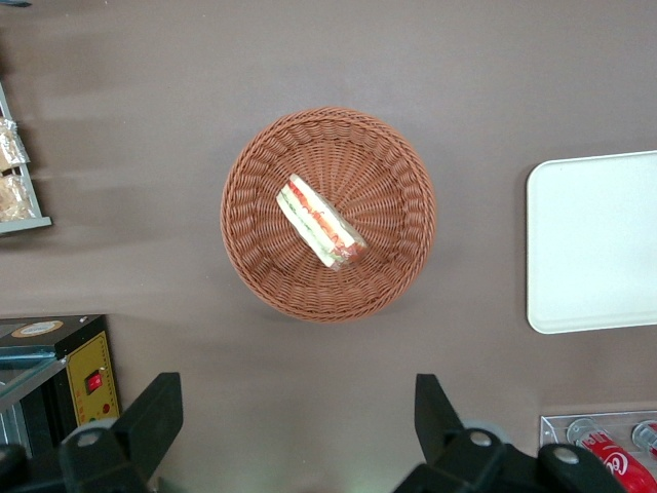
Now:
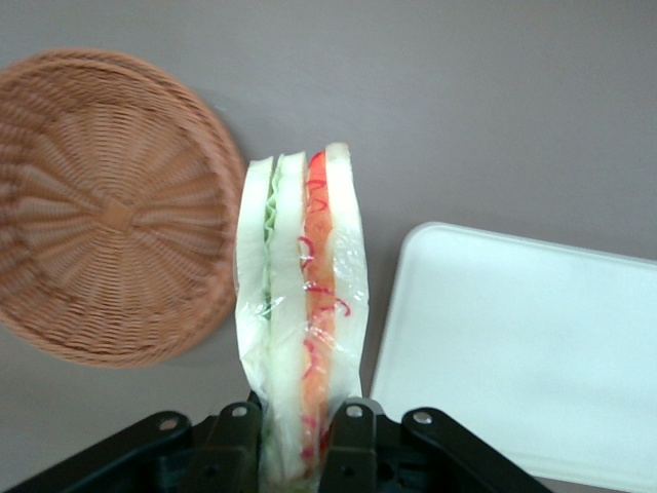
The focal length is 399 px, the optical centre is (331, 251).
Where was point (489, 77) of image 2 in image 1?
[560, 49]
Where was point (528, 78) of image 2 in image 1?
[588, 41]
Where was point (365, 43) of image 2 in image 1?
[469, 52]
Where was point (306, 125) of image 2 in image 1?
[440, 119]
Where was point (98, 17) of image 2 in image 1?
[286, 88]
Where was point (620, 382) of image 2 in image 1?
out of view
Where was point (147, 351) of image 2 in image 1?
[378, 300]
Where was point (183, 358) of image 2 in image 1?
[387, 307]
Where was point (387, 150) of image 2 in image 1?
[500, 120]
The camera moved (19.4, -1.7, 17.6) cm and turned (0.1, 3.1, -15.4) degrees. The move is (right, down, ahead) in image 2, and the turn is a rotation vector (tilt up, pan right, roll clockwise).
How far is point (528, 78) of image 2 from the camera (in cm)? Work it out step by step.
Match in image 1: (588, 41)
Lens distortion: small
Without the rotation = (588, 41) rotated by (-0.1, -3.1, 15.4) degrees = (603, 120)
Disparity in x = 603 − 528 = 75 px
Pixels from centre = 603 − 331 = 272 px
Depth = (focal length × move right − pixels from centre × move ahead) / disparity = (399 × 19.4 − 272 × 17.6) / 75 = (7740.6 − 4787.2) / 75 = 2953.4 / 75 = 39.4 cm
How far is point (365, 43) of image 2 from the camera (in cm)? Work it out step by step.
Match in image 1: (469, 52)
Lens distortion: small
Without the rotation = (469, 52) rotated by (-0.1, -3.1, 15.4) degrees = (492, 97)
Disparity in x = 492 − 365 = 127 px
Pixels from centre = 492 − 331 = 161 px
Depth = (focal length × move right − pixels from centre × move ahead) / disparity = (399 × 19.4 − 161 × 17.6) / 127 = (7740.6 − 2833.6) / 127 = 4907 / 127 = 38.6 cm
